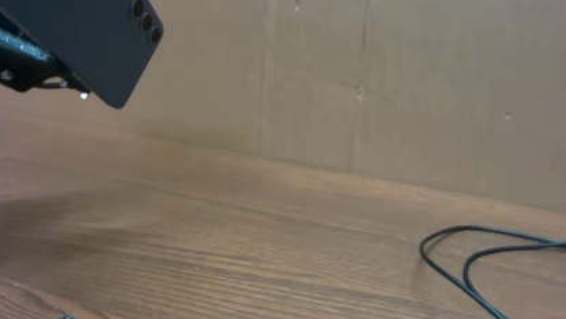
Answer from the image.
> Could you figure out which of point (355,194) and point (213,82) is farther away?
Point (213,82)
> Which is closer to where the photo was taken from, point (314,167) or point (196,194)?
Point (196,194)
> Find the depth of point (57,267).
About 16.9 inches
